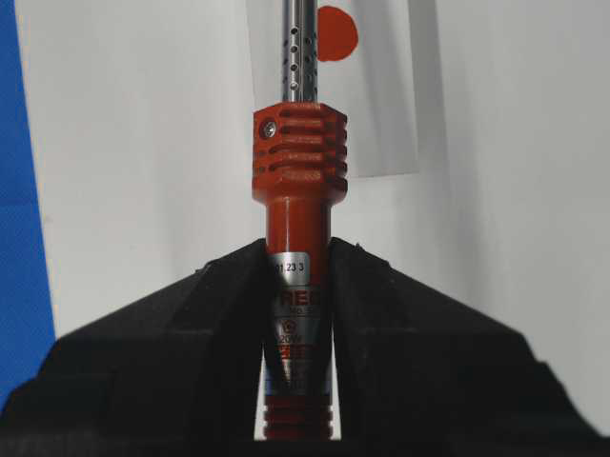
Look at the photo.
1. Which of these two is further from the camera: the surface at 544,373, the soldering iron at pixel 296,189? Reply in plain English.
In terms of distance to the camera, between the surface at 544,373 and the soldering iron at pixel 296,189 the larger belongs to the soldering iron at pixel 296,189.
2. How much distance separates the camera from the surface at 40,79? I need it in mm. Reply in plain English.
The depth of the surface at 40,79 is 229 millimetres.
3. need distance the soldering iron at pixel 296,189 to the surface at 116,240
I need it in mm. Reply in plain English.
The straight-line distance between the soldering iron at pixel 296,189 and the surface at 116,240 is 107 millimetres.
